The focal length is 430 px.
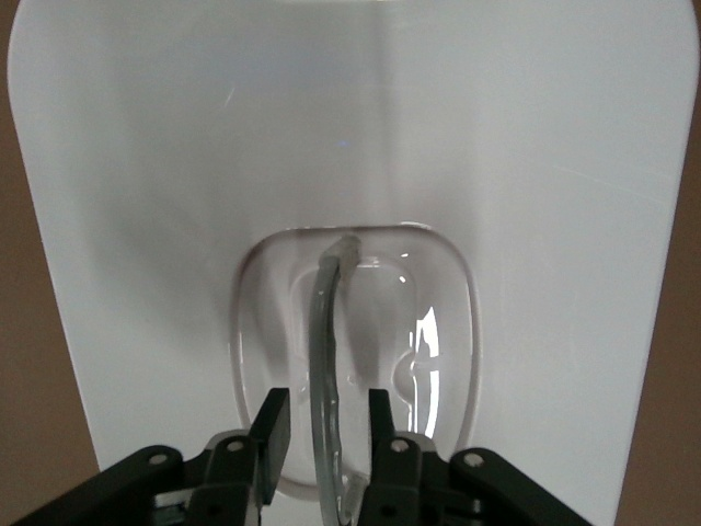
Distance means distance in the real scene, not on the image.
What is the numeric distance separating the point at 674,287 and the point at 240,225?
0.647 feet

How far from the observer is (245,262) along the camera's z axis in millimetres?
179

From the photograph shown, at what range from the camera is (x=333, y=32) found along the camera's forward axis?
0.146 m

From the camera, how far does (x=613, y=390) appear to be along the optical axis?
0.181 meters

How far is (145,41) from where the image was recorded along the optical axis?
0.153 meters

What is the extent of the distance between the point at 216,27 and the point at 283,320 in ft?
0.377

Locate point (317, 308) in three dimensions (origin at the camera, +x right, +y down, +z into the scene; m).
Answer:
(-0.015, 0.016, 0.171)

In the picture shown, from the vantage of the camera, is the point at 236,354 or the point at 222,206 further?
the point at 236,354

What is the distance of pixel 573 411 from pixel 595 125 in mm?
119

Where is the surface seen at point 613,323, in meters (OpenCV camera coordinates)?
(0.106, 0.023, 0.172)

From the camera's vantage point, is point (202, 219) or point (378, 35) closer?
point (378, 35)

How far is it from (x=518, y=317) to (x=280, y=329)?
101 millimetres

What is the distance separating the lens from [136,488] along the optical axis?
10.0 centimetres

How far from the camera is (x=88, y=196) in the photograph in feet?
0.566

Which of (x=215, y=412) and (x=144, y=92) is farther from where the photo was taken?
(x=215, y=412)

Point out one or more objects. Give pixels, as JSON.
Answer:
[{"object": "thin clear handle", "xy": [324, 362]}]

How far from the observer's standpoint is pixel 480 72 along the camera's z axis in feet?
0.485

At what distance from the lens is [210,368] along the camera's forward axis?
0.636 ft
